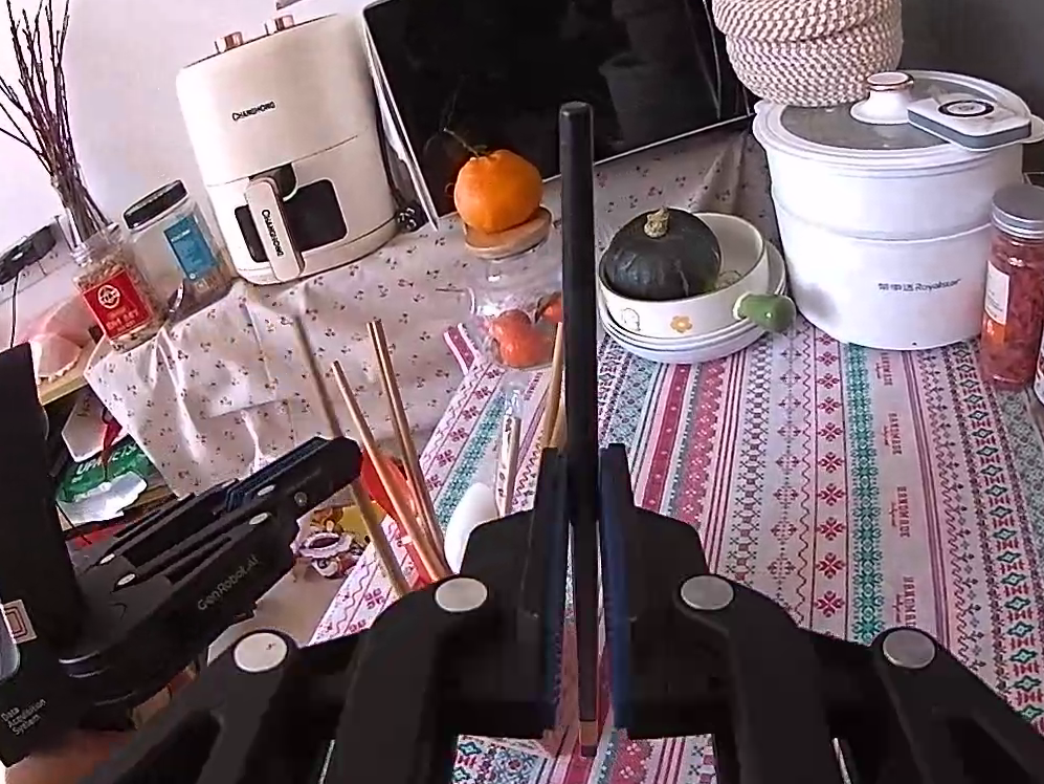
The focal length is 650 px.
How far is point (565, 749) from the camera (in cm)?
29.8
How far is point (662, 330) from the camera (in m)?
0.530
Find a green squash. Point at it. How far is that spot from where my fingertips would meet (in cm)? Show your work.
Where the fingertips would meet: pixel (588, 489), depth ~ 12.9 cm
Green squash: pixel (667, 255), depth ~ 53.4 cm
Forward = object depth - fingertip depth = 53.4 - 12.9 = 40.5 cm
Right of the fingertips ~ 6.9 cm
Down from the fingertips ~ -8.3 cm
Distance = sqrt(forward**2 + right**2 + down**2) = sqrt(40.5**2 + 6.9**2 + (-8.3)**2) = 41.9 cm
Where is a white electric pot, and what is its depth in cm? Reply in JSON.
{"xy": [883, 188], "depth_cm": 40.3}
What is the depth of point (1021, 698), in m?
0.233
